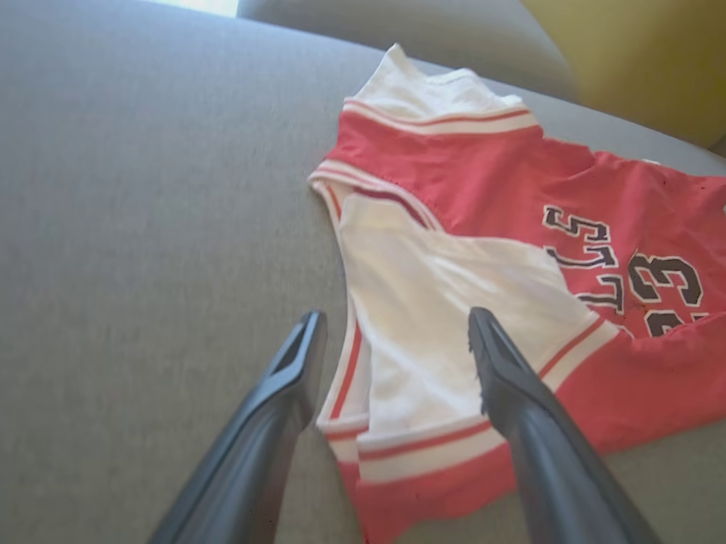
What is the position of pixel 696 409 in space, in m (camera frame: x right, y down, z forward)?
(0.192, 0.079, 0.188)

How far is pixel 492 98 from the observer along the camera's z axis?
0.955 ft

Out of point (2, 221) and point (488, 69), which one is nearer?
point (2, 221)

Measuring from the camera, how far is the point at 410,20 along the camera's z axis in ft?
1.687

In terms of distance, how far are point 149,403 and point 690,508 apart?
269 millimetres

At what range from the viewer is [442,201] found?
225 millimetres

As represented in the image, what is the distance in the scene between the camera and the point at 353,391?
0.152m

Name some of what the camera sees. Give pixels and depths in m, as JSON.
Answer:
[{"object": "yellow cushion", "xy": [668, 52], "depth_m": 0.549}]

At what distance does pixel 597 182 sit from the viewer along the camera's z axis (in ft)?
0.909

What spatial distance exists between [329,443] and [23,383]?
0.108 meters

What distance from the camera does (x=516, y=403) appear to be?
0.073 meters

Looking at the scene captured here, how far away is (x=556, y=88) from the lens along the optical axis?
2.003 ft

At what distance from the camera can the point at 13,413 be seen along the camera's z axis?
12.5 cm

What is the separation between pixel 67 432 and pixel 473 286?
0.172 m

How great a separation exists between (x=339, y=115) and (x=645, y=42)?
62.2 cm

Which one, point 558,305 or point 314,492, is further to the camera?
point 558,305

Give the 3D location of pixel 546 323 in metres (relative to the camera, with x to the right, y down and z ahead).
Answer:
(0.094, 0.026, 0.181)

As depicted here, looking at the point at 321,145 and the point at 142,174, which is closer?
the point at 142,174
